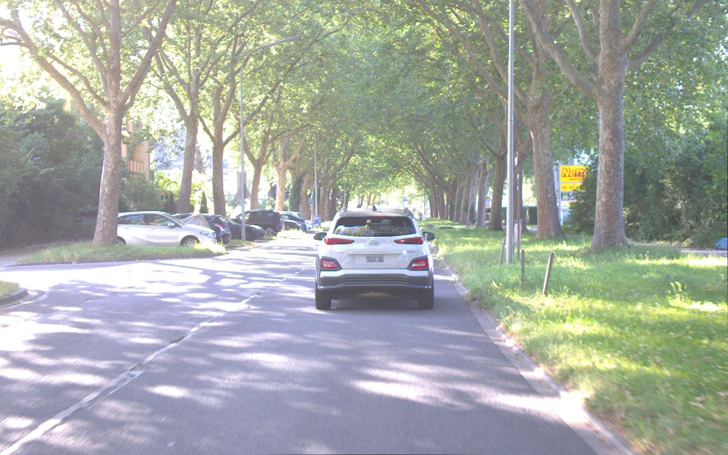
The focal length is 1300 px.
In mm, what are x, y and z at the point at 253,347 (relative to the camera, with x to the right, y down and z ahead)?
(-1174, 1346, 14113)

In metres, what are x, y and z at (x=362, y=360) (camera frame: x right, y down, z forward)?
(0.01, 1.35, 12.85)

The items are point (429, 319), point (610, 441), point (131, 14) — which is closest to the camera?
point (610, 441)

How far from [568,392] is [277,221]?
2626 inches

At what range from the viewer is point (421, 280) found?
61.2 ft

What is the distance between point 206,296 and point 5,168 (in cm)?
2428

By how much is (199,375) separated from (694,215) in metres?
39.6

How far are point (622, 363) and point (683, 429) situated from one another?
319cm

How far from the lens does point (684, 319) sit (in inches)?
594

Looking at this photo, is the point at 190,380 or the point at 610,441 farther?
the point at 190,380

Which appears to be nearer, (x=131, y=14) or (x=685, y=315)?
(x=685, y=315)

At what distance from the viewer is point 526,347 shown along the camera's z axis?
14.1 m

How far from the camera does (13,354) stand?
13729mm

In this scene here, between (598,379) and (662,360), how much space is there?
4.81ft

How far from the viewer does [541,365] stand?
12.4m

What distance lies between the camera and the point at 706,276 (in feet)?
74.1

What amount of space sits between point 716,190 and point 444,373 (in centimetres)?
3697

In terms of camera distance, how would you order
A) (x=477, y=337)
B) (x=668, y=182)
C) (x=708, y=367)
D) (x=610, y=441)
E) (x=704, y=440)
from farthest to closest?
(x=668, y=182)
(x=477, y=337)
(x=708, y=367)
(x=610, y=441)
(x=704, y=440)

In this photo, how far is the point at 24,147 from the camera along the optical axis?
44964mm

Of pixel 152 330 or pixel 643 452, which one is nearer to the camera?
pixel 643 452

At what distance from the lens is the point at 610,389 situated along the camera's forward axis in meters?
9.77

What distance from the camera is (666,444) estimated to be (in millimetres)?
7820

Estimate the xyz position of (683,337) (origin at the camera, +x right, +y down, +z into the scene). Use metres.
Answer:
(3.21, 1.13, 12.96)
